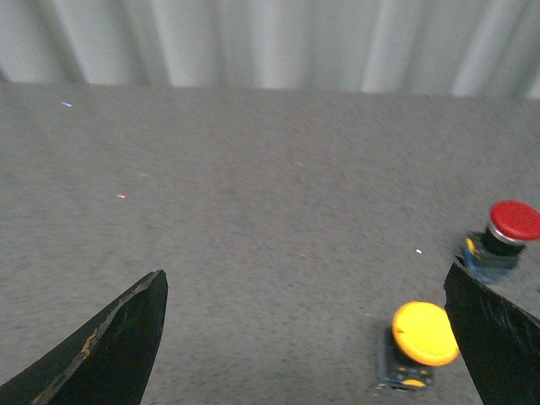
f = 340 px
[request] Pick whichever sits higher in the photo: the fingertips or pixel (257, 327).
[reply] The fingertips
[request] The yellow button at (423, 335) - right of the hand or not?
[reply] Yes
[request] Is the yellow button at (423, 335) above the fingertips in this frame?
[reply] No
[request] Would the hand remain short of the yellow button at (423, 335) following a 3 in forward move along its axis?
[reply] No
